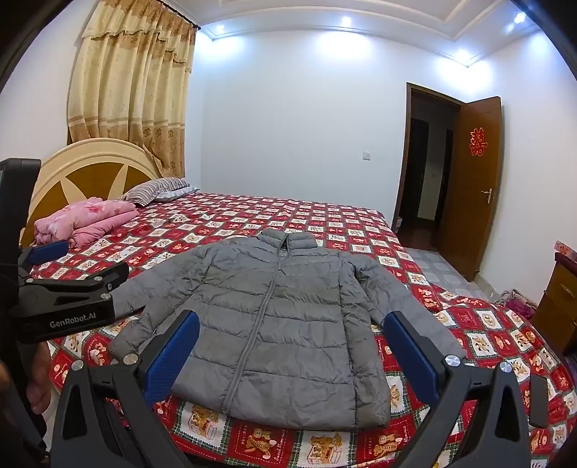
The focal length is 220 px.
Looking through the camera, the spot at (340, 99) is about 2026mm away.
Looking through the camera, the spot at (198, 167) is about 2488mm away.
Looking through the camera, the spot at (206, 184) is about 2633mm away.
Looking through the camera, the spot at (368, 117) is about 2059mm away.
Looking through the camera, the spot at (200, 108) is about 2208mm away.
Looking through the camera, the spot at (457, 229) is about 2115mm away.
